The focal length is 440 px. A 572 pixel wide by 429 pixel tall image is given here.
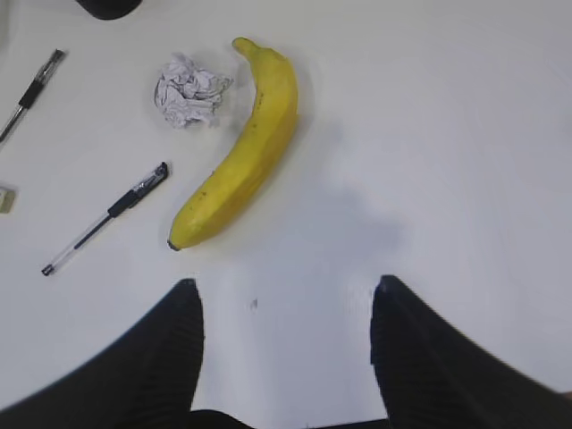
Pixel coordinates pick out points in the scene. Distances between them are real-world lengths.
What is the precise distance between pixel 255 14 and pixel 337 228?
21.6cm

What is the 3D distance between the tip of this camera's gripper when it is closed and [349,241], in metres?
0.238

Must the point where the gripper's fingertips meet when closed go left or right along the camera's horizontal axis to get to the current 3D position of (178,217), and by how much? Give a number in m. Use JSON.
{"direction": "left", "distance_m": 0.089}

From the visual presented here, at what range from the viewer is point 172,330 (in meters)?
0.091

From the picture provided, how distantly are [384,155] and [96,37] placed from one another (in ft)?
1.039

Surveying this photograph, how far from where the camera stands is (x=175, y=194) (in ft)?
1.304

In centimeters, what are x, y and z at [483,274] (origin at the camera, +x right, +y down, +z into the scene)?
(14.4, 5.7, 32.6)

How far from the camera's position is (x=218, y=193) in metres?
0.349

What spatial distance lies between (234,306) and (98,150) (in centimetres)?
20.2

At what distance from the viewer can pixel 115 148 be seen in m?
0.421

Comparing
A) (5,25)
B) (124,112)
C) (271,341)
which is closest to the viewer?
(271,341)

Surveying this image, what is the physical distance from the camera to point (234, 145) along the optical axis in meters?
0.358

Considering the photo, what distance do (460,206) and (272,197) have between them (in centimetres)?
15.1

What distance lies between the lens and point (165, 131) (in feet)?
1.351

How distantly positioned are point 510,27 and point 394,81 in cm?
9.8

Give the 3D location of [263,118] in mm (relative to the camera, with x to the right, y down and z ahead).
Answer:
(-19, -63, 350)

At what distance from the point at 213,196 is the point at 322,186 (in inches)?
3.56

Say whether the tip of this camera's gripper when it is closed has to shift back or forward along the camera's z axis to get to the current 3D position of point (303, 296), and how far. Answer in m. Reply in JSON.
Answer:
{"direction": "forward", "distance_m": 0.233}

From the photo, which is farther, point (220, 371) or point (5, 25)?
point (5, 25)

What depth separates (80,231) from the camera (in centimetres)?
41.3

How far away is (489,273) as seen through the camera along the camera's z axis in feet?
1.066

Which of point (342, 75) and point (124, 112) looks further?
point (124, 112)

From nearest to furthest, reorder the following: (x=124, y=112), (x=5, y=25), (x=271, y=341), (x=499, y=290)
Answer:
(x=499, y=290)
(x=271, y=341)
(x=124, y=112)
(x=5, y=25)

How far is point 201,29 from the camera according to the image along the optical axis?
0.424 meters

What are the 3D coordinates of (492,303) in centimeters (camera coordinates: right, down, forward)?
(14.9, 7.7, 32.1)

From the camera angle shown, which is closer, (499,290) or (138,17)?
(499,290)

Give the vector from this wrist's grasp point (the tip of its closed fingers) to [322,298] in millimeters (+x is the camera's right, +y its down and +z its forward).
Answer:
(29, 56, 230)
